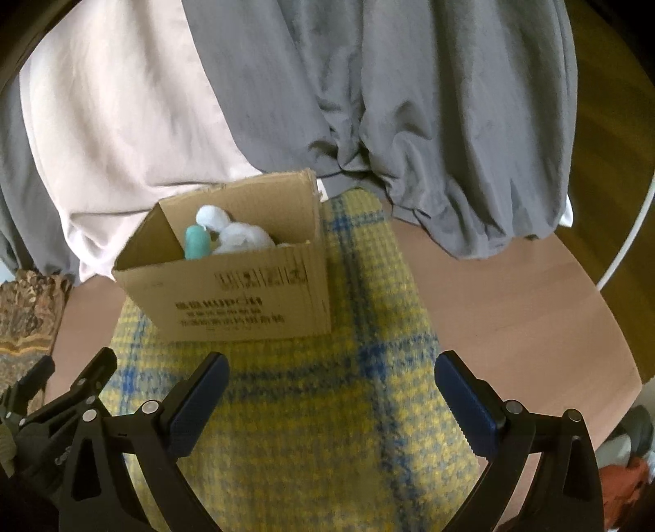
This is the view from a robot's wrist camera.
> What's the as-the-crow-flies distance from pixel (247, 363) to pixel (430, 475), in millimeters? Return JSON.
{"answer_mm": 248}
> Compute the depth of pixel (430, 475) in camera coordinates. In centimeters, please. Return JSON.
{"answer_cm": 18.5}
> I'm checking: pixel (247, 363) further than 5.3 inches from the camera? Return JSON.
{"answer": true}
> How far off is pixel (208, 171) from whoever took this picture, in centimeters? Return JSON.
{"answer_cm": 41.2}
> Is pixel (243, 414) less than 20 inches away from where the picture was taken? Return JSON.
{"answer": true}
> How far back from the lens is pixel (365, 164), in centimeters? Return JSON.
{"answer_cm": 46.5}
